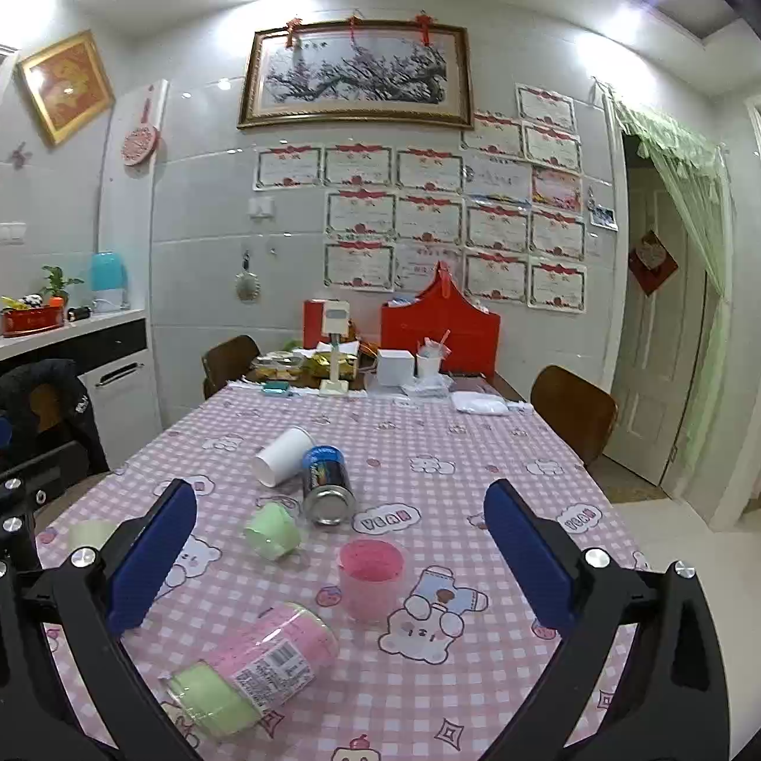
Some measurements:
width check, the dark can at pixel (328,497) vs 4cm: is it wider Yep.
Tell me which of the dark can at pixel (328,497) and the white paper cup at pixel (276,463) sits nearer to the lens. The dark can.
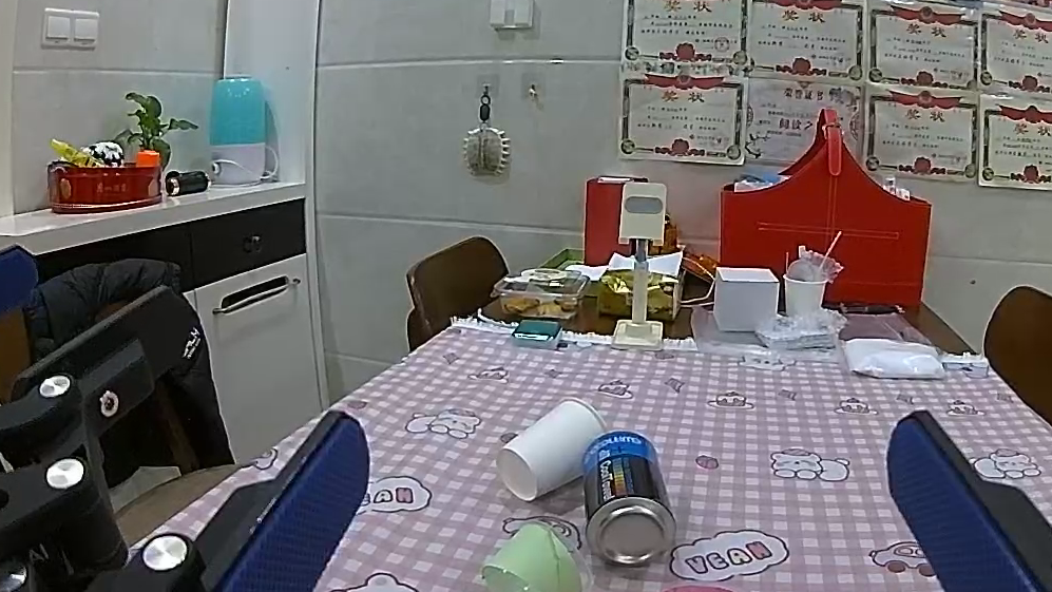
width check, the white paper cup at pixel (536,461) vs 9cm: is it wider Nope.
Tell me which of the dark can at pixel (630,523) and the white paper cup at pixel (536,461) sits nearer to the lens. The dark can.
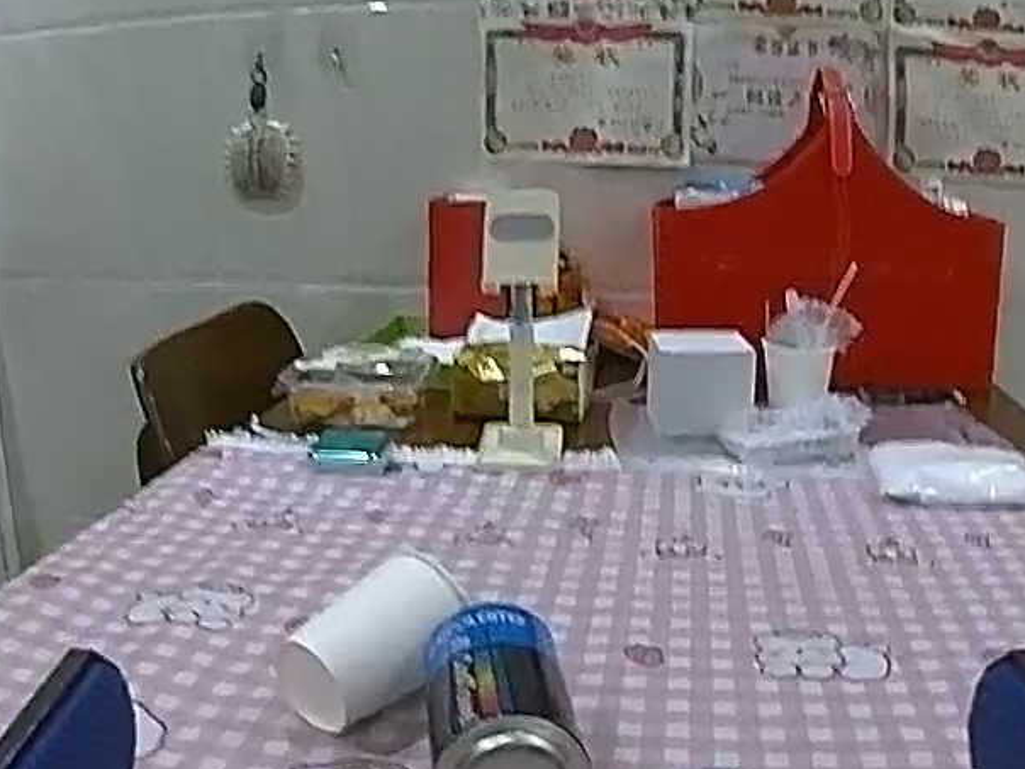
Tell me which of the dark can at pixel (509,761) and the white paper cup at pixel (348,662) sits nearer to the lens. The dark can.
